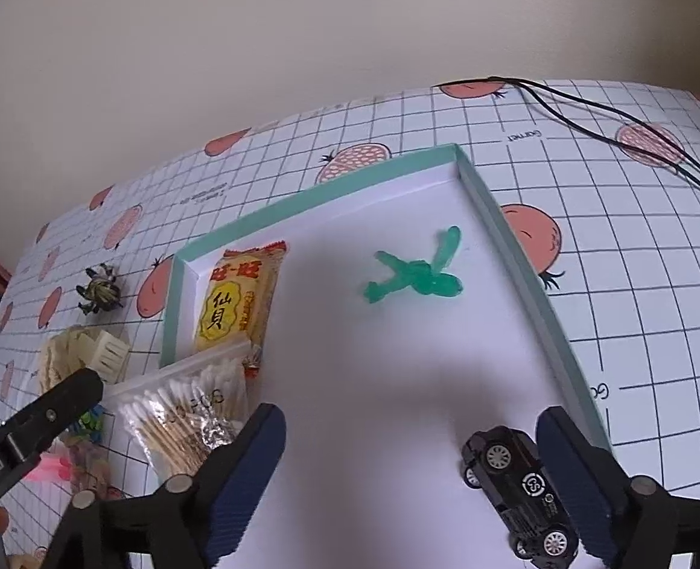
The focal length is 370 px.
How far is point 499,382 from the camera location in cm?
17.0

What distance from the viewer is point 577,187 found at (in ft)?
0.713

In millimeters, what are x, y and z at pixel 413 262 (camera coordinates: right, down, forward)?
(37, -13, 212)

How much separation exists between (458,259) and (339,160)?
0.506ft

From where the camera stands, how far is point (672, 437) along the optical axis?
120 millimetres

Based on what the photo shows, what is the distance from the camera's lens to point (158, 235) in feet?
1.193

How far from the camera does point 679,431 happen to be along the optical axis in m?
0.119

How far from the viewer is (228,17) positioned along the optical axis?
0.329 m

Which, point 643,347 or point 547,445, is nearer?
point 547,445

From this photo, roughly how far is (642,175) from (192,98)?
504 millimetres

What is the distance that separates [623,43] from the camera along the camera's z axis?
10.23 inches

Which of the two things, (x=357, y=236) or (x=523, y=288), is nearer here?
(x=523, y=288)

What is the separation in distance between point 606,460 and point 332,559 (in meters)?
0.147

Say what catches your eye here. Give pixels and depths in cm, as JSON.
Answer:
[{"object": "black toy car", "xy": [522, 491], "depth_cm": 11.4}]

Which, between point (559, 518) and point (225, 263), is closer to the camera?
point (559, 518)

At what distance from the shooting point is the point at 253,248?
0.265m

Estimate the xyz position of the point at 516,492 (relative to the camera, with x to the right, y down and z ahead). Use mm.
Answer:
(61, 80, 115)

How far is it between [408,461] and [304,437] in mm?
59
